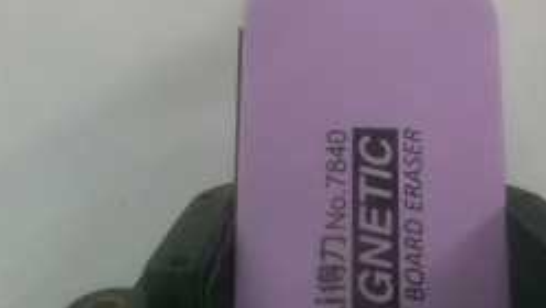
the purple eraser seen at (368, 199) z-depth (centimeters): 8.3
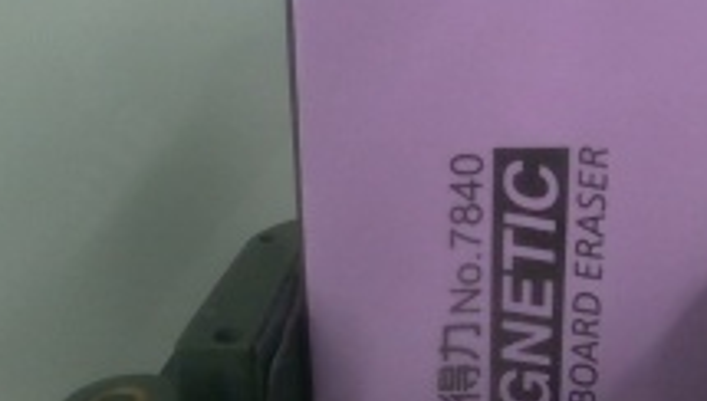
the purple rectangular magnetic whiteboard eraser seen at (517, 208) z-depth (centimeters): 7.8
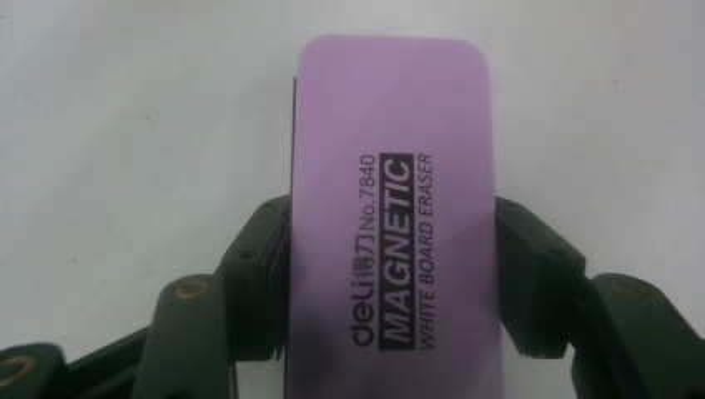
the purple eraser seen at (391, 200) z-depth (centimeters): 7.6
